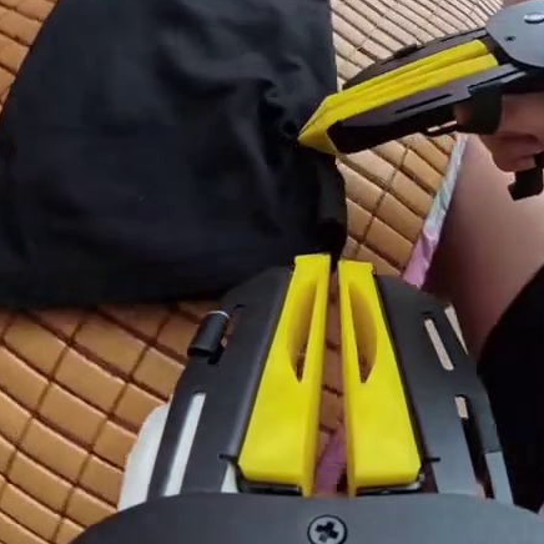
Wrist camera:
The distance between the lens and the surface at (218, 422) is 7.2 cm.
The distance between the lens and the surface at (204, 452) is 6.6 cm.
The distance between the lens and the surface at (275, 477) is 6.3 cm.
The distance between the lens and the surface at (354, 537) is 4.5 cm.
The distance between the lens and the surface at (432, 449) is 6.0 cm.
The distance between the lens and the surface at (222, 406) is 7.5 cm.
